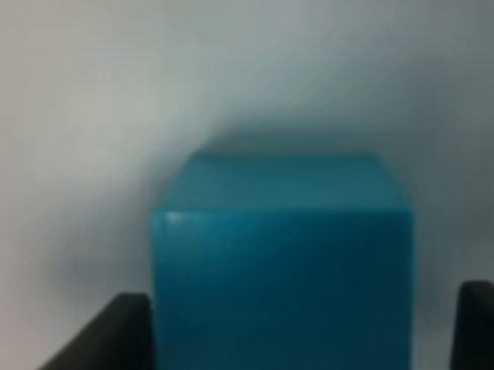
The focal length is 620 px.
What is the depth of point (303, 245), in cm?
9.2
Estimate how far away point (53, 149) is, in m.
0.12
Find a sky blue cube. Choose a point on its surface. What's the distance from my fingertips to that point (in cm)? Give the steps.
Where the fingertips would meet: at (290, 317), depth ≈ 12.0 cm
Sky blue cube: at (283, 251), depth ≈ 9.2 cm
Ahead = object depth - fingertip depth = 9.2 - 12.0 = -2.8 cm
Right of the fingertips ≈ -0.2 cm
Down from the fingertips ≈ -1.7 cm
Straight-line distance = sqrt(ahead^2 + right^2 + down^2) = sqrt((-2.8)^2 + (-0.2)^2 + (-1.7)^2) = 3.3 cm
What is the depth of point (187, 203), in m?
0.09
